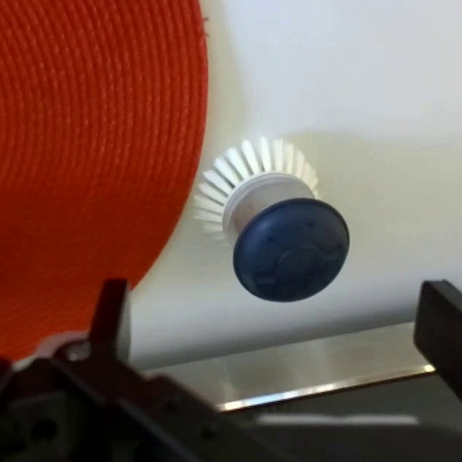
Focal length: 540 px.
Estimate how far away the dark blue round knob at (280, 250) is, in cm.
25.8
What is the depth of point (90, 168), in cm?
29.4
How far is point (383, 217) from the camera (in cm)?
34.1
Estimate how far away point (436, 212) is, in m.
0.345
